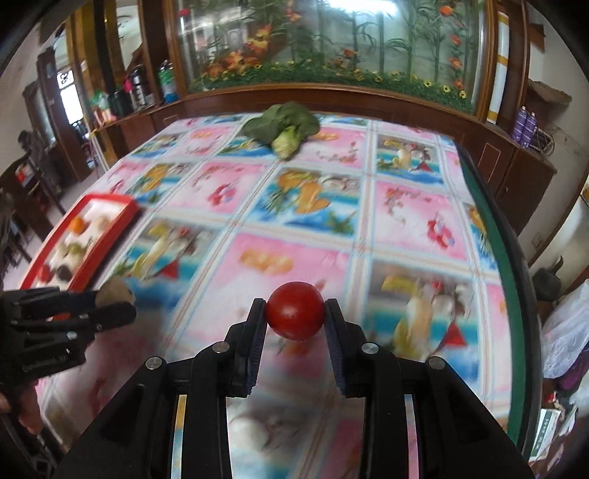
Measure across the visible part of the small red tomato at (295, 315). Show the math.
Physical size ≈ 3.0 cm
Edges: (295, 281), (295, 340)
Size in pixels = 340 − 281 = 59 px
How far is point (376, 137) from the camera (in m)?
0.368
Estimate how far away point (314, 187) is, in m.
0.293
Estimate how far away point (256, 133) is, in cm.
36.1
